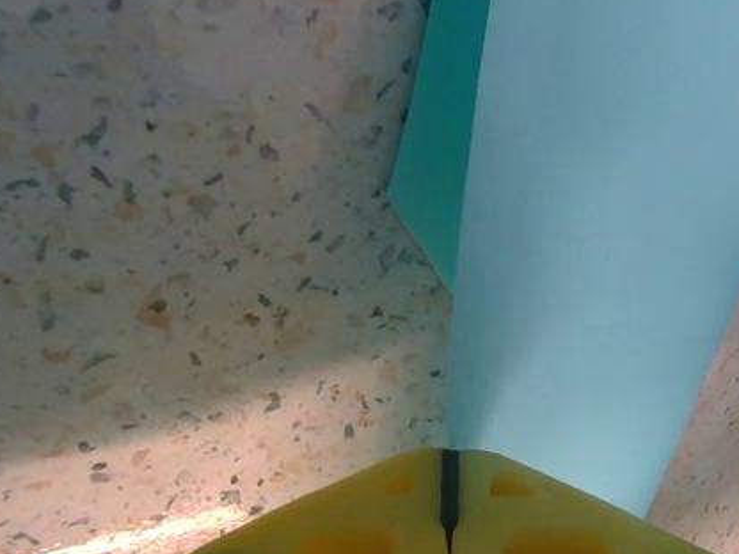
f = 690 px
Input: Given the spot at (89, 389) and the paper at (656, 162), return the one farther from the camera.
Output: That's the paper at (656, 162).
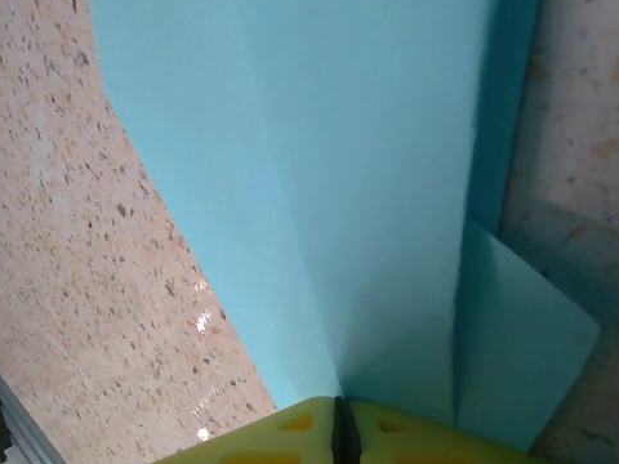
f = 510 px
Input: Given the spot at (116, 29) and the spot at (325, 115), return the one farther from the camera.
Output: That's the spot at (116, 29).
